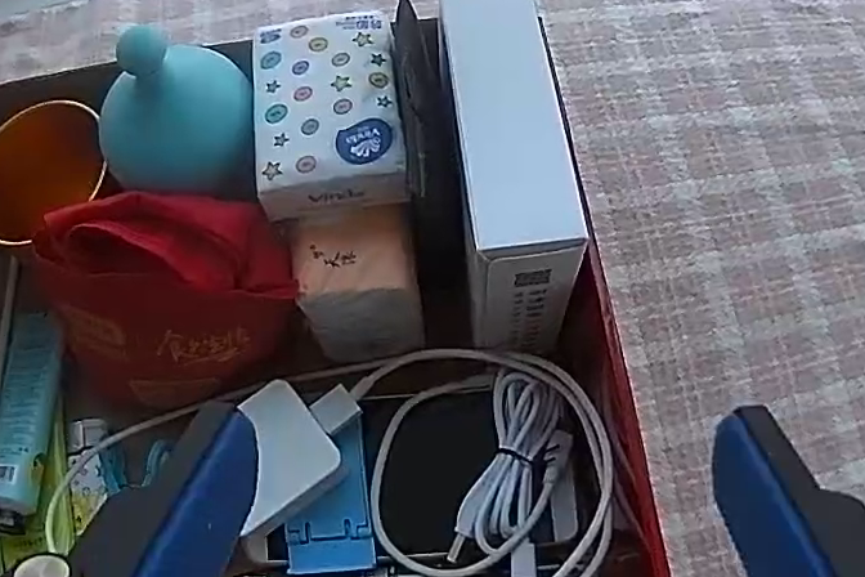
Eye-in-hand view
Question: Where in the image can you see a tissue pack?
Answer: [330, 106]

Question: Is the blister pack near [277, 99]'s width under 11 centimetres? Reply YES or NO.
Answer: No blister pack in view

